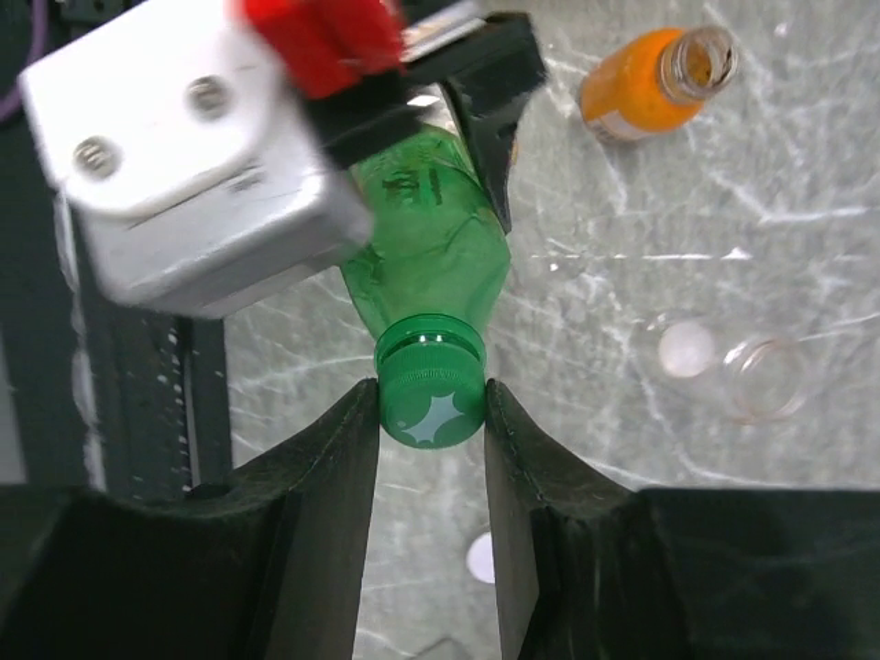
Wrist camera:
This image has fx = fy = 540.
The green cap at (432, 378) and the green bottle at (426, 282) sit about 41 mm from each other.
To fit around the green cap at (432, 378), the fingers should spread 27 mm.
